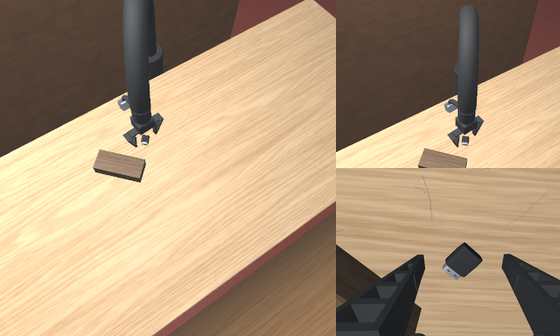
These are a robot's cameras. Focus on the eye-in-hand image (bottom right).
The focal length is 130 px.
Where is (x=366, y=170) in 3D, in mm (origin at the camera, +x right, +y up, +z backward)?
(-52, 52, -87)

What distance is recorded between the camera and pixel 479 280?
0.405 feet

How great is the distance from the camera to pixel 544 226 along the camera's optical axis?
0.318 ft

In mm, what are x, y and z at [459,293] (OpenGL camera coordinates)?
(11, -41, -132)

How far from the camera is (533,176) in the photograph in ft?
0.271

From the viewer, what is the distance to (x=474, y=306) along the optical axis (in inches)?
5.50

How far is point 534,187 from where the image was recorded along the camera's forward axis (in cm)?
8.5

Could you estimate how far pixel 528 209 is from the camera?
9.2 centimetres

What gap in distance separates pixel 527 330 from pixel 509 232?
0.419ft

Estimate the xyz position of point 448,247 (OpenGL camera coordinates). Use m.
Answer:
(0.000, 0.004, -0.109)

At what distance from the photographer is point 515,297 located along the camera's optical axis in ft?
0.433

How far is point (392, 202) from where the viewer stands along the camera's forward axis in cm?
9.5

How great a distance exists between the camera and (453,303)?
139mm

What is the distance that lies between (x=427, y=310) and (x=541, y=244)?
0.412ft

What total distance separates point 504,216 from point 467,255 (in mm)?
39
